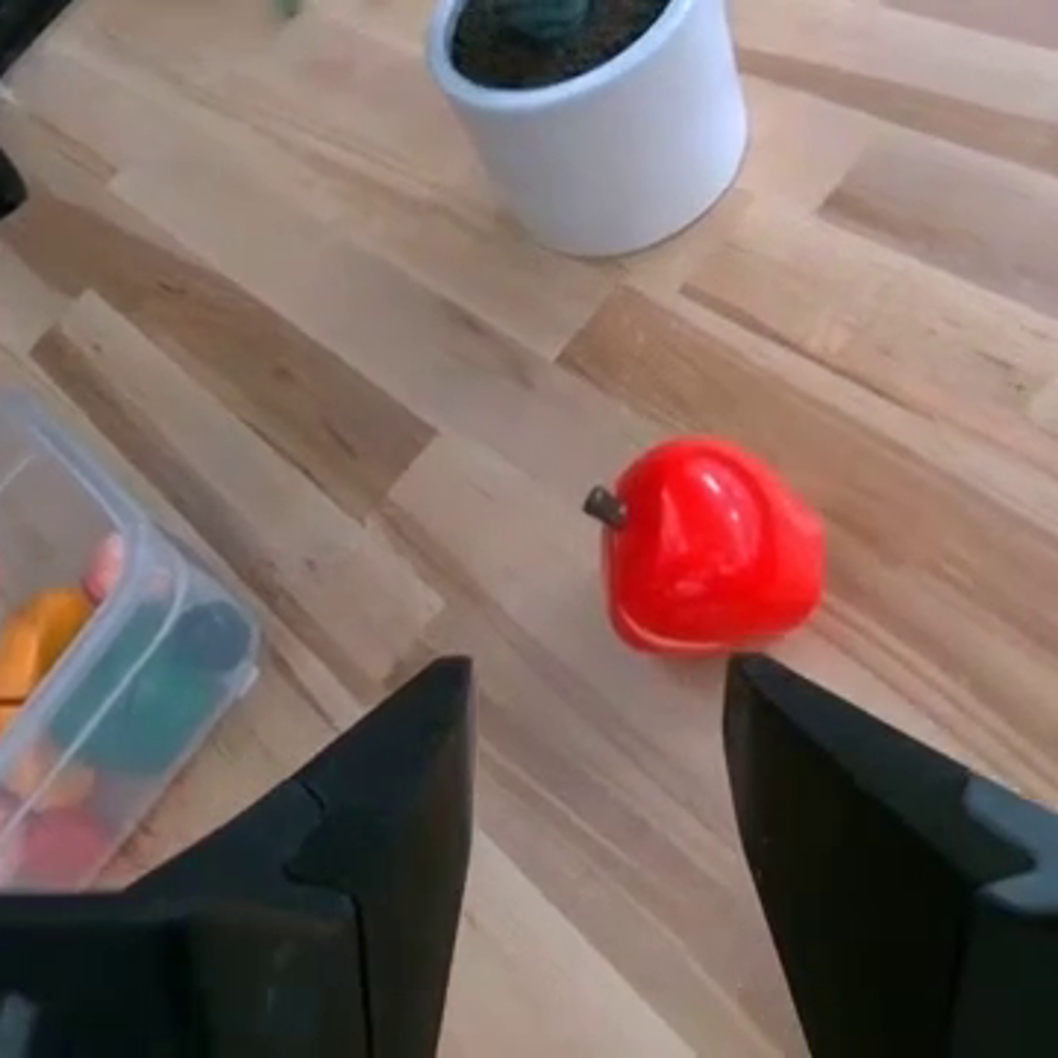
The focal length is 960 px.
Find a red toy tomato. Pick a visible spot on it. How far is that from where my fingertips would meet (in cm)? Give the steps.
Where the fingertips would meet: at (611, 695), depth: about 10.9 cm
Red toy tomato: at (715, 533), depth: about 23.8 cm
Forward = object depth - fingertip depth = 23.8 - 10.9 = 12.9 cm
Right of the fingertips: about 3.8 cm
Down from the fingertips: about -1.8 cm
Distance = sqrt(forward^2 + right^2 + down^2) = sqrt(12.9^2 + 3.8^2 + (-1.8)^2) = 13.6 cm
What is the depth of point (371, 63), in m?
0.452
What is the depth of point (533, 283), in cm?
35.9
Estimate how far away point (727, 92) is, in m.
0.317
